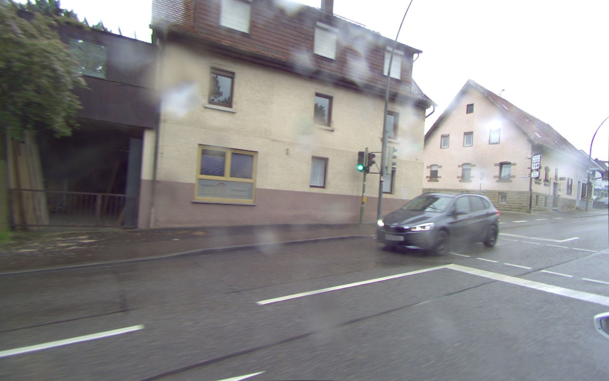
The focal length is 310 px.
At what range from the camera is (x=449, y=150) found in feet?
98.9

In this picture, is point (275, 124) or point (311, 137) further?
point (311, 137)

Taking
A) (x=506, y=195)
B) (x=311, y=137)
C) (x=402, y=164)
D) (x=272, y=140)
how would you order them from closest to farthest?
1. (x=272, y=140)
2. (x=311, y=137)
3. (x=402, y=164)
4. (x=506, y=195)

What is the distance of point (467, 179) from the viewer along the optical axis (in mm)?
28543

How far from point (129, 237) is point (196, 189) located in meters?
2.76

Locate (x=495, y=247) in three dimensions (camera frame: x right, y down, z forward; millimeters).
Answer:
(5345, 1478, 8832)

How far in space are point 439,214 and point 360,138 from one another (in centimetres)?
643

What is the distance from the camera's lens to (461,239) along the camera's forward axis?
8449 mm

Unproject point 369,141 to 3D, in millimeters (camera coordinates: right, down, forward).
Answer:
(2826, -2245, 14164)

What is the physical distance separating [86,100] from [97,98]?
293mm

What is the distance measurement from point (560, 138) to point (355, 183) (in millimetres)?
37579

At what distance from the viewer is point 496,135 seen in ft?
87.8

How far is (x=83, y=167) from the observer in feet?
53.8

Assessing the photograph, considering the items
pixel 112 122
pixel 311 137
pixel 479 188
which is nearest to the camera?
pixel 112 122

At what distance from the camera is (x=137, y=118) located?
9.82 metres

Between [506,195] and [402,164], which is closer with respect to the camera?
[402,164]

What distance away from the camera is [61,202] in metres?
11.5

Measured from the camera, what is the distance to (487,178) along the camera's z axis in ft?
89.3

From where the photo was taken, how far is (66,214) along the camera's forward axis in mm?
11001

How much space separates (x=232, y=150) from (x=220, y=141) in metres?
0.56

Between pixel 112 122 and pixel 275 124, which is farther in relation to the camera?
pixel 275 124

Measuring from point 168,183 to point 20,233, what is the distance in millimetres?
3935

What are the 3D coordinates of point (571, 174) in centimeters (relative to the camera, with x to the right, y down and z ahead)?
(2745, -180, 3241)
